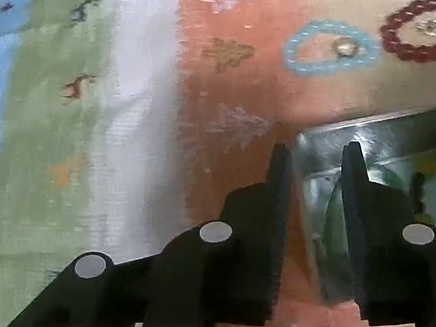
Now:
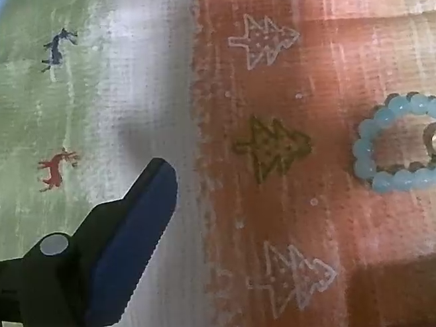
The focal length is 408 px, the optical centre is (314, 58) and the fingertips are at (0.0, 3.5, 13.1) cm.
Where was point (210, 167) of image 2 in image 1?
[187, 64]
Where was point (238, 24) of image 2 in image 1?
out of view
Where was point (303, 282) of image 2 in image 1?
[245, 128]
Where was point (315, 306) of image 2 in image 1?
[253, 145]
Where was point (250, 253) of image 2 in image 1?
[209, 110]
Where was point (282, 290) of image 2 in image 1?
[230, 133]
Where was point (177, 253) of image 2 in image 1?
[160, 121]
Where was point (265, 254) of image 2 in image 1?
[220, 111]
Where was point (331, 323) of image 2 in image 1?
[264, 155]
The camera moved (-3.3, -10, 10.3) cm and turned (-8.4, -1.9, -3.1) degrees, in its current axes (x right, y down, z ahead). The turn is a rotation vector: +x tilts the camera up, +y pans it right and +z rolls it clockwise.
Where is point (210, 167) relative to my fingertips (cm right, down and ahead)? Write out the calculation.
Match in image 1: (187, 64)
Lens distortion: small
With the camera's turn undone = (187, 64) rotated by (8.4, 1.9, 3.1) degrees = (202, -2)
Disparity in y = -2 - 167 = -169 px
Pixels from centre = -2 - 58 = -60 px
Depth = (focal length × move down - pixels from centre × move ahead) / disparity = (408 × (-10) - (-60) × 10.3) / (-169) = (-4080 - (-618)) / (-169) = -3462 / (-169) = 20.5 cm
Right of the camera ≈ -5.5 cm
Down from the camera ≈ 5.8 cm
From the fingertips = (right, down, depth) - fingertips = (-5.5, 5.8, 20.5) - (0.0, 3.5, 13.1) = (-5.5, 2.3, 7.4) cm
Between the fingers? no
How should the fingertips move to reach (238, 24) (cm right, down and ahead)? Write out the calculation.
Match in image 1: out of view, so can't triangulate
Depth by eye ≈ 24.6 cm
Right of the camera = (x - centre x) × depth / focal length = (238 - 314) × 24.6 / 408 = -4.6 cm
Down from the camera = (y - centre y) × depth / focal length = (24 - 58) × 24.6 / 408 = -2.1 cm
From the fingertips = (right, down, depth) - fingertips = (-4.6, -2.1, 24.6) - (0.0, 3.5, 13.1) = (-4.6, -5.6, 11.5) cm
Between the fingers? no
